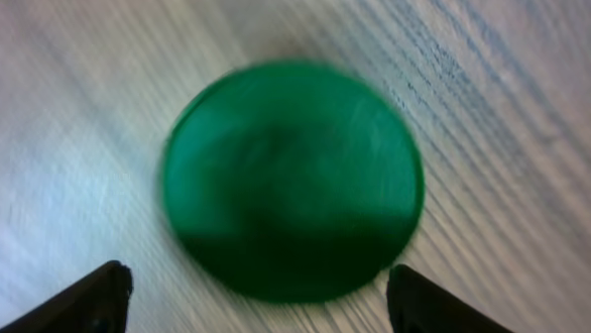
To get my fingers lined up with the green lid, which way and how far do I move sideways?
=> right by 7mm
